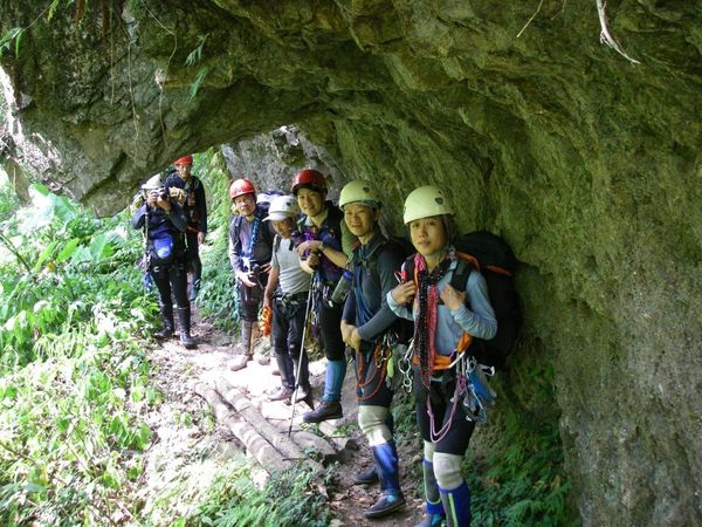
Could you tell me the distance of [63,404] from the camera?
26.2 feet

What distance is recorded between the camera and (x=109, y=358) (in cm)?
902

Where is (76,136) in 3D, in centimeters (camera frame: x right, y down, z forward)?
(-228, -105, 525)

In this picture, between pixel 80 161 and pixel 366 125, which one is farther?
pixel 366 125

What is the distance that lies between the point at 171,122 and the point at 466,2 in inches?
122

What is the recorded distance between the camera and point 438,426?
16.3 ft

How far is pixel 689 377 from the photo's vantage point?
3387 mm

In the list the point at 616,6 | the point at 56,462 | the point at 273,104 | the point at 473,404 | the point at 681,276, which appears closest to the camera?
the point at 616,6

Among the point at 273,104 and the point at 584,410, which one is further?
the point at 273,104

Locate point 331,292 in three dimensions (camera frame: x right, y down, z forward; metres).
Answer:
(-0.21, 0.31, 6.73)

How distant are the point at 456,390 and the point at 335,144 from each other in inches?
158

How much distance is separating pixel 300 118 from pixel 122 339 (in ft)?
15.4

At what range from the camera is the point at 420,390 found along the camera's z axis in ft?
16.4

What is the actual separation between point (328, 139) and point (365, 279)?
2.56 metres

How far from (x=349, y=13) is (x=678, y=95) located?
170 cm

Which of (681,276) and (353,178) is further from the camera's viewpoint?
(353,178)

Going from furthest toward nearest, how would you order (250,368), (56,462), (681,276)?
1. (250,368)
2. (56,462)
3. (681,276)

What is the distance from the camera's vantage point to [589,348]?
4.64m

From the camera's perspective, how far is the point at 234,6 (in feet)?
12.4

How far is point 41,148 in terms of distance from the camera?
5270 millimetres

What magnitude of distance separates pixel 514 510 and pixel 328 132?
4.58 metres

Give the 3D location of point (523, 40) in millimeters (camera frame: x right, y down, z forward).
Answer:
(802, -1036, 2938)

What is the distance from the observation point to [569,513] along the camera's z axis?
4949 millimetres
